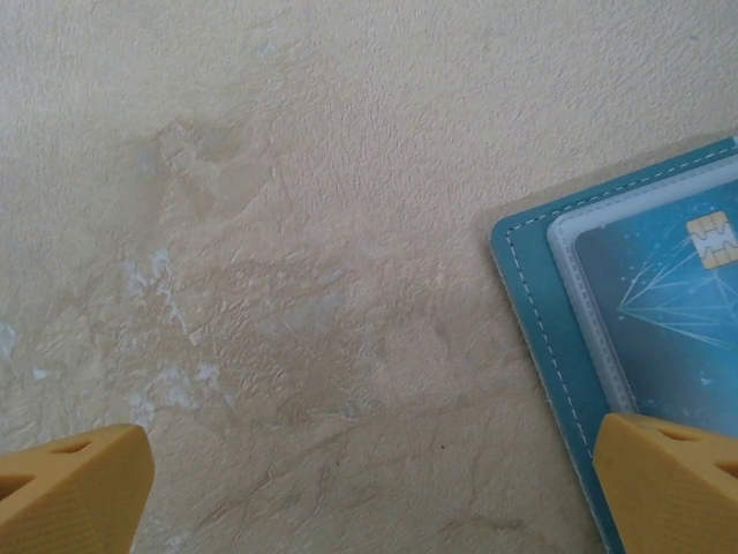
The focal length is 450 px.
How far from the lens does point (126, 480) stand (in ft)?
0.288

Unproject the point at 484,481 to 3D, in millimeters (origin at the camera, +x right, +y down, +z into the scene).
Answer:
(28, 48, 104)

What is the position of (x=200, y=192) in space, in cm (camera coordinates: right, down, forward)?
(-4.4, -2.2, 11.9)

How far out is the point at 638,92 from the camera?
0.109m

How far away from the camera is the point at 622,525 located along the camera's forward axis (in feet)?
0.275

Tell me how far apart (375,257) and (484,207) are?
30 mm

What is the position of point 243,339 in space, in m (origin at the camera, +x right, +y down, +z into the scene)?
(-0.031, 0.017, 0.114)

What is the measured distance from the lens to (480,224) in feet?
0.362

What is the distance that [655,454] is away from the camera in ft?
0.238

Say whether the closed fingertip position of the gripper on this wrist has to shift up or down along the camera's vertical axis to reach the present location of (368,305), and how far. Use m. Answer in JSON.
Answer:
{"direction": "up", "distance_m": 0.027}

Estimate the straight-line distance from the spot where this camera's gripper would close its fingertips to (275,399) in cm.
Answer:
2.9

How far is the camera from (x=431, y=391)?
10.8cm

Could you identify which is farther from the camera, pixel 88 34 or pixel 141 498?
pixel 88 34

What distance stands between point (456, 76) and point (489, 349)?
6.9 centimetres

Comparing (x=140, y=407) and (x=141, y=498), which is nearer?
(x=141, y=498)

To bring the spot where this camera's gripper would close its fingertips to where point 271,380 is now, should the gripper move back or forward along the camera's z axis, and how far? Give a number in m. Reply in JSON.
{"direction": "forward", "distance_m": 0.019}

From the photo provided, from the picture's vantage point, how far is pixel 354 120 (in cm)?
11.7

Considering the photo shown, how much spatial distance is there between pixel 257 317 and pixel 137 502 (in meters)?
0.047

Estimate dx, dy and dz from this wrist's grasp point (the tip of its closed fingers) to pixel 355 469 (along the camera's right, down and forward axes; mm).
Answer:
(-3, 13, 14)

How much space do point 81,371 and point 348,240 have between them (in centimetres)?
7.9

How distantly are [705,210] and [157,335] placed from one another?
133mm

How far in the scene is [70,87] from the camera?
0.127 metres

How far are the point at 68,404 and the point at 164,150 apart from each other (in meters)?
0.072

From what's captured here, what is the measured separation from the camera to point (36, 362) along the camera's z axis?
0.120m

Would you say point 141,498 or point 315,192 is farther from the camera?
point 315,192
